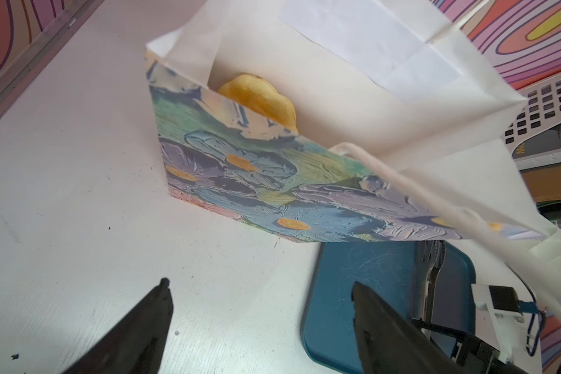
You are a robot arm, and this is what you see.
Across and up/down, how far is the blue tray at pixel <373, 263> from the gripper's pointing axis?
0.202 meters to the right, 0.220 meters down

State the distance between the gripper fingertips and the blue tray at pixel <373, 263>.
0.370 meters

